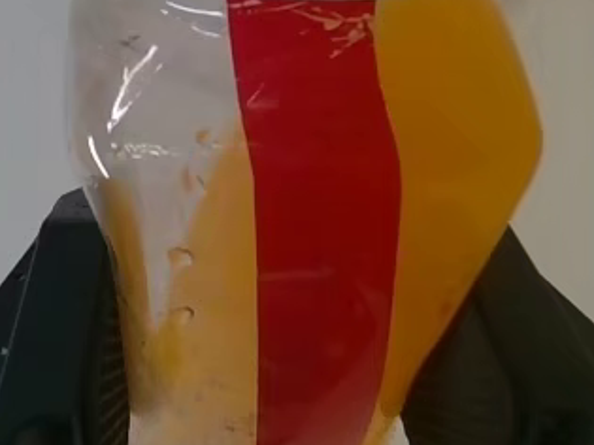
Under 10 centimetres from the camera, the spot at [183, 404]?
yep
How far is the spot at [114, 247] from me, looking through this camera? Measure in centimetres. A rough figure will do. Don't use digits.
seven centimetres
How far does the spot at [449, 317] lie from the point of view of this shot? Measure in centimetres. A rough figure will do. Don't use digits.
seven centimetres
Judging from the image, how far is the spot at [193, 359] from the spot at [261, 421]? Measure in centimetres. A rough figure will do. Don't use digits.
one centimetre
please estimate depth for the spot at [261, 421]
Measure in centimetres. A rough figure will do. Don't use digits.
seven centimetres
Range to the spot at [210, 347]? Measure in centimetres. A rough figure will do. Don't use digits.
seven centimetres
